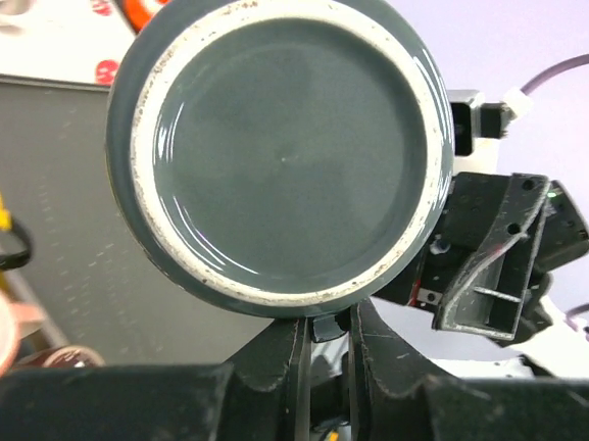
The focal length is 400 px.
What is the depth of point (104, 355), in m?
0.376
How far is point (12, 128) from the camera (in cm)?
40.4
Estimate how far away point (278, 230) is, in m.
0.105
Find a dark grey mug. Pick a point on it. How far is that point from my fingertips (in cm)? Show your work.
Where the fingertips would meet: at (330, 297), depth ≈ 14.9 cm
Dark grey mug: at (280, 152), depth ≈ 10.2 cm
Forward = object depth - fingertip depth = 10.2 - 14.9 = -4.7 cm
Right of the fingertips ≈ -1.3 cm
Down from the fingertips ≈ -4.3 cm
Distance = √(forward² + right² + down²) = √((-4.7)² + (-1.3)² + (-4.3)²) = 6.5 cm
